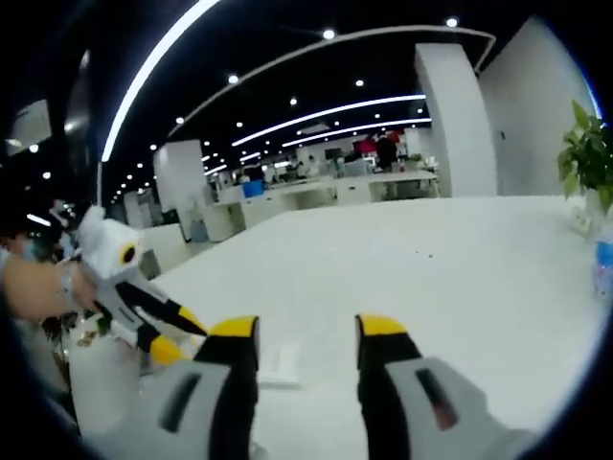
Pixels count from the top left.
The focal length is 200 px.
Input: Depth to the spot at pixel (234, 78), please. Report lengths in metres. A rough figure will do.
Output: 2.20 metres
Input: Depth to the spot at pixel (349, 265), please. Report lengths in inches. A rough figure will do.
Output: 15 inches
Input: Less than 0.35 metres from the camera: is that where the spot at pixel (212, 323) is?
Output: Yep
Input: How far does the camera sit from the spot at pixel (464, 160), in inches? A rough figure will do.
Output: 65 inches
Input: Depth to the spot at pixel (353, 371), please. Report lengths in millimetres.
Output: 162 millimetres
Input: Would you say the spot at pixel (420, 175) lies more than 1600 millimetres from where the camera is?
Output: Yep
